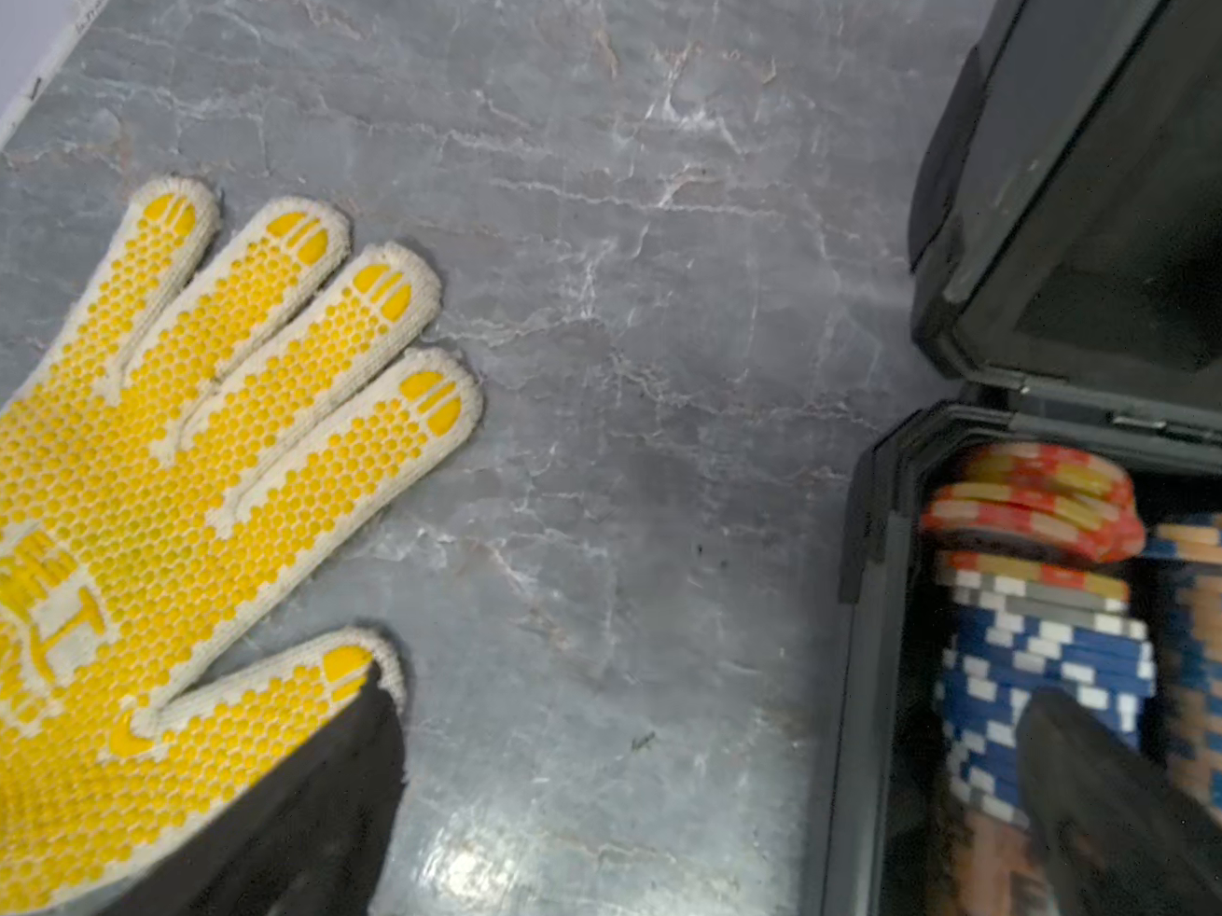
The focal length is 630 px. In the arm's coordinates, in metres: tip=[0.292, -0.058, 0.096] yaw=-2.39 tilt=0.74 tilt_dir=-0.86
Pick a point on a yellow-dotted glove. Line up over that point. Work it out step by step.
Yellow-dotted glove: pixel (12, 750)
Going straight down, the gripper lands at: (678, 649)
Offset right in the picture: about -0.178 m
Offset up in the picture: about -0.023 m
Picture right, in the arm's axes = (cos(yaw), sin(yaw)) = (cos(-2.39), sin(-2.39)) = (-0.731, -0.683)
Picture up, in the arm's axes = (-sin(yaw), cos(yaw)) = (0.683, -0.731)
Move = offset right * picture right + offset up * picture up = -0.178 * (-0.731, -0.683) + (-0.023) * (0.683, -0.731) = (0.114, 0.138) m
New position = tip + move = (0.292, -0.058) + (0.114, 0.138) = (0.406, 0.080) m
Distance to move = sqrt(0.114^2 + 0.138^2) = 0.179 m
Lined up already (within 0.02 m)? 0.179 >= 0.02, so no
